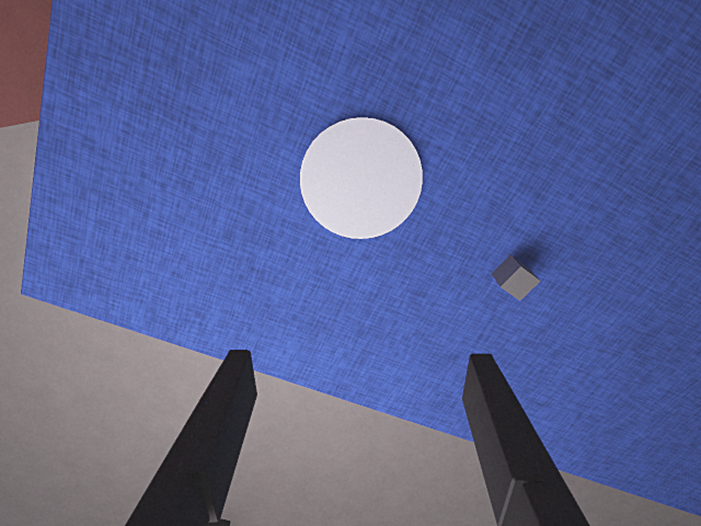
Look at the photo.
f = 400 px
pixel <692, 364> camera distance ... 0.423 m
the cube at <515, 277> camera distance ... 0.346 m
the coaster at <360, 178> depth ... 0.326 m
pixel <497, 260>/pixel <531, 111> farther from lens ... Pixel <497, 260>
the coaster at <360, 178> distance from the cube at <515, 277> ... 0.157 m
